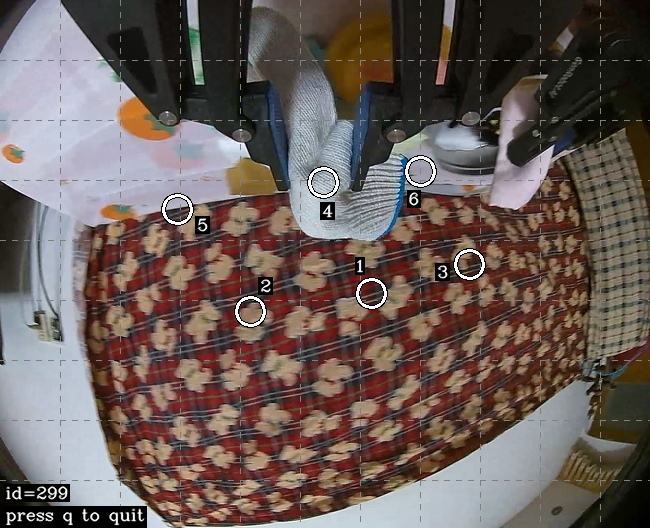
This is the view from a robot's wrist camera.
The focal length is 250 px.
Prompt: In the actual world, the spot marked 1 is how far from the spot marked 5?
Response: 17.9 inches.

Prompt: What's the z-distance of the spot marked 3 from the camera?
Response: 20.2 inches.

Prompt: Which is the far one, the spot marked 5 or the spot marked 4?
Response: The spot marked 5.

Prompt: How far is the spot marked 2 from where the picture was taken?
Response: 17.5 inches.

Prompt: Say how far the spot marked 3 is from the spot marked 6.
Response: 9.7 inches.

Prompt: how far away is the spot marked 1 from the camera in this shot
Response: 18.7 inches.

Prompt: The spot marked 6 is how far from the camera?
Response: 19.1 inches.

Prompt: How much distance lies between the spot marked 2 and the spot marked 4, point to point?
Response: 15.6 inches.

